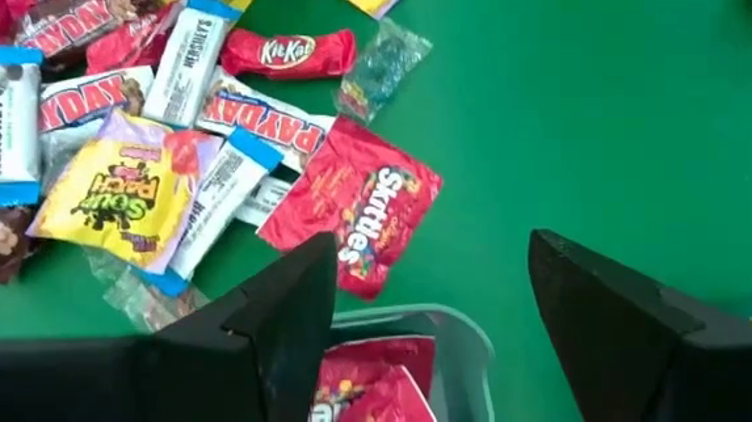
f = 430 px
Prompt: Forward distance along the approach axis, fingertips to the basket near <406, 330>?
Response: 7.6 cm

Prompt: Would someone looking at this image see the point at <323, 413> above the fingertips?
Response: no

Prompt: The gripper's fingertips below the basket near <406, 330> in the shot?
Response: no

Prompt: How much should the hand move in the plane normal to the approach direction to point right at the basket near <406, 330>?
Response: 0.4 cm left, 8.6 cm down

